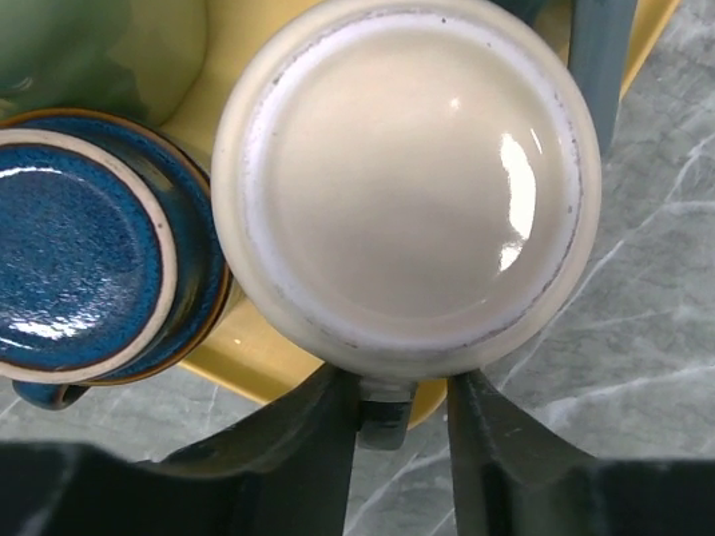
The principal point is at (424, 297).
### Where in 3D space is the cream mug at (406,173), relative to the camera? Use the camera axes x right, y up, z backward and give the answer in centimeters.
-0.3, 2.5, -10.4

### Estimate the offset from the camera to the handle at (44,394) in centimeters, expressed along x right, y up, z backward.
-10.6, -2.7, -14.5

